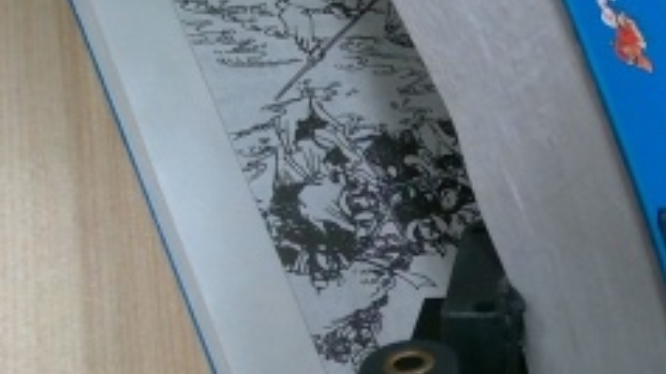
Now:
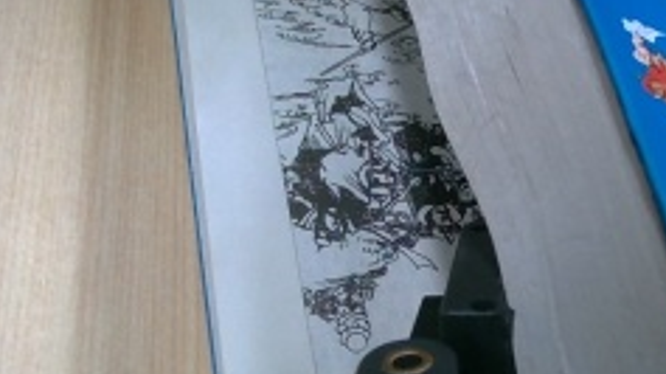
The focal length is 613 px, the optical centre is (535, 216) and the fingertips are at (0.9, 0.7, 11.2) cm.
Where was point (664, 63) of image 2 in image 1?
[629, 23]
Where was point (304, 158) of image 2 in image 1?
[281, 198]
